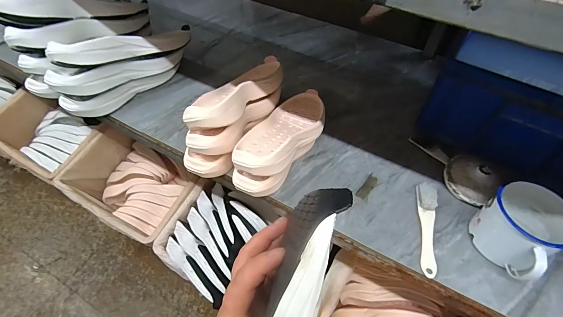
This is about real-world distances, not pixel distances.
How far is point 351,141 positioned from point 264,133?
19.5cm

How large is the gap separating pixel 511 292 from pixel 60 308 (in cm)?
158.2

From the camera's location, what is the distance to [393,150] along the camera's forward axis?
61.1 centimetres

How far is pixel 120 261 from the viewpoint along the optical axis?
141.3 centimetres

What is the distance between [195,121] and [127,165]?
95.7 centimetres

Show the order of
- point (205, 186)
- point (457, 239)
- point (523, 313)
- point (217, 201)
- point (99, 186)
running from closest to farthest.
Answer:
point (523, 313) < point (457, 239) < point (217, 201) < point (205, 186) < point (99, 186)

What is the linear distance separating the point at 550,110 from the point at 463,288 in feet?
1.01

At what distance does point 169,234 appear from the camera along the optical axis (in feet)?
3.14

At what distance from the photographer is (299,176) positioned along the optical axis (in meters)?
0.55

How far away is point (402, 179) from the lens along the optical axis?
1.856 ft

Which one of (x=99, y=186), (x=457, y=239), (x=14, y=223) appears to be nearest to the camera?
(x=457, y=239)

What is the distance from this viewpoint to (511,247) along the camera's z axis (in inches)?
17.57

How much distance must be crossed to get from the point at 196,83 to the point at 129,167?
70.8 cm

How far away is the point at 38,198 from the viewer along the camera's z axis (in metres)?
1.62

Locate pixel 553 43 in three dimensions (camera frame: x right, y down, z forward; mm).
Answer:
(174, -74, 196)

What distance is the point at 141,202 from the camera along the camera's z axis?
1.17 metres

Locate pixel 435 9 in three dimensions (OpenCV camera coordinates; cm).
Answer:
(10.9, -10.5, 21.5)

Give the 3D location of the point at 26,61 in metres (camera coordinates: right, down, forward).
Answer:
(-0.502, -0.192, 0.598)

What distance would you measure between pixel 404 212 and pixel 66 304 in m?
1.47

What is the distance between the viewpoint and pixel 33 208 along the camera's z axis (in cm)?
160.0

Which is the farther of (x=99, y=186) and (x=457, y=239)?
(x=99, y=186)

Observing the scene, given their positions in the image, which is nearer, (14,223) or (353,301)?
(353,301)

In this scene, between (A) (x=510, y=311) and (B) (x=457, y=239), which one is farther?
(B) (x=457, y=239)
